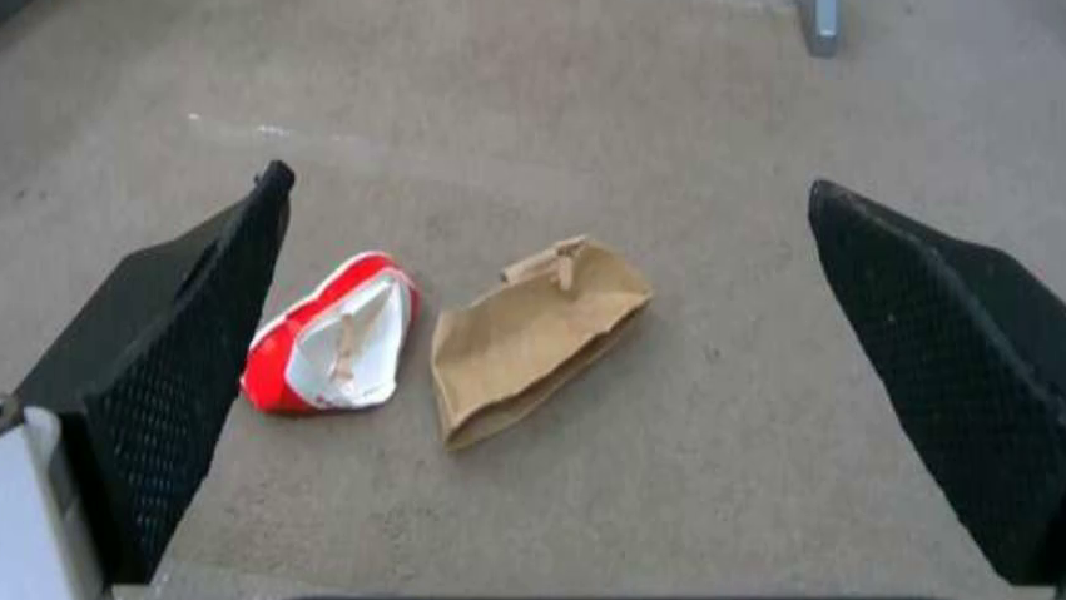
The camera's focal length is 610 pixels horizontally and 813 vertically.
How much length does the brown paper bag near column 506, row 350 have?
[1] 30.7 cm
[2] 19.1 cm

2

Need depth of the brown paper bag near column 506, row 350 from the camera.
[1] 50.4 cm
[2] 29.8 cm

1

